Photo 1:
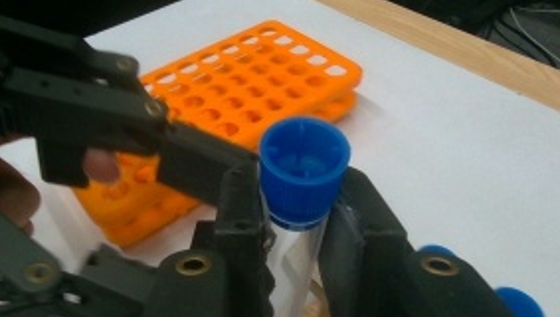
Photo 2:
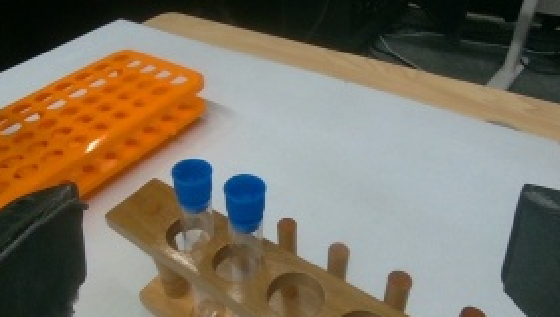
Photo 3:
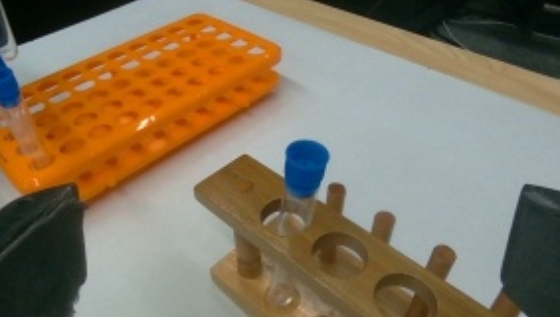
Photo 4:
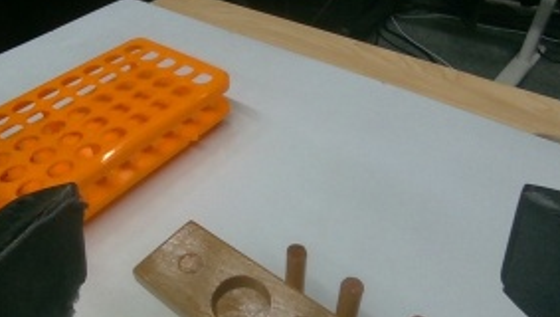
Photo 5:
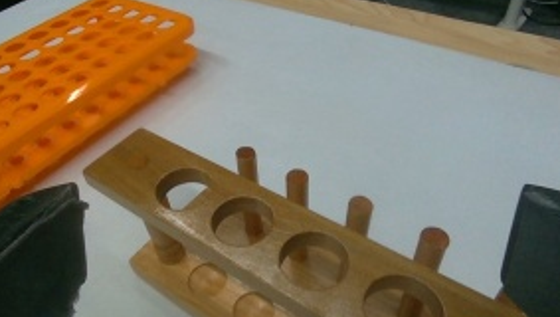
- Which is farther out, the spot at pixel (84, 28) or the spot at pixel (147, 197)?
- It's the spot at pixel (84, 28).
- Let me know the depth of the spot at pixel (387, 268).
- Maybe 13.8 centimeters.
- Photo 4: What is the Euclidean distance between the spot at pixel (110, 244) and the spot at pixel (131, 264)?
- Roughly 2.6 centimeters.
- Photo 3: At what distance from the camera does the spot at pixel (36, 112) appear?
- Estimated at 34.6 centimeters.
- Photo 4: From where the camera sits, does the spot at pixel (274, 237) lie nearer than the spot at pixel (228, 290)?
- no
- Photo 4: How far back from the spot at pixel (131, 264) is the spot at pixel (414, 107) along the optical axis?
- by 12.3 centimeters
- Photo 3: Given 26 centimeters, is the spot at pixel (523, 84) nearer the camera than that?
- no
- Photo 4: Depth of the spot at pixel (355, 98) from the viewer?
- I'd say 41.2 centimeters.
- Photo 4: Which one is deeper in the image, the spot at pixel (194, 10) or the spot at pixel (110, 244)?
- I'd go with the spot at pixel (194, 10).
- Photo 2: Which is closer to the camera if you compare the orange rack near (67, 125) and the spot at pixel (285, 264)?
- The spot at pixel (285, 264), I think.
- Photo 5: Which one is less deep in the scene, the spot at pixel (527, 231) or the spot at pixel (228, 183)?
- Pretty sure it's the spot at pixel (527, 231).
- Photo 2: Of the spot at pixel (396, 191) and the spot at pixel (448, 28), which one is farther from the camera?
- The spot at pixel (448, 28) is more distant.
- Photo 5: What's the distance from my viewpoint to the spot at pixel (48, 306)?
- Approximately 6.9 centimeters.
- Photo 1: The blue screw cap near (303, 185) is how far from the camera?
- It's about 6.5 centimeters away.
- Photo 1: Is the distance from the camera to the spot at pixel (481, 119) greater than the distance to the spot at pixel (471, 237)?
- yes
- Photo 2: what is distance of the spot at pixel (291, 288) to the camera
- It's 18.3 centimeters away.
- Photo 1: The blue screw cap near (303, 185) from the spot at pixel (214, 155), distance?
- 7.0 centimeters
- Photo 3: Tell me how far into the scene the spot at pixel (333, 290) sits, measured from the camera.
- Roughly 16.4 centimeters from the viewpoint.
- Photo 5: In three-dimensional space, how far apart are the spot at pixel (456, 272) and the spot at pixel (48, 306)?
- That's roughly 21.3 centimeters.
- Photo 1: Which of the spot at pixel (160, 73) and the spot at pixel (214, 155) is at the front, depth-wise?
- It's the spot at pixel (214, 155).
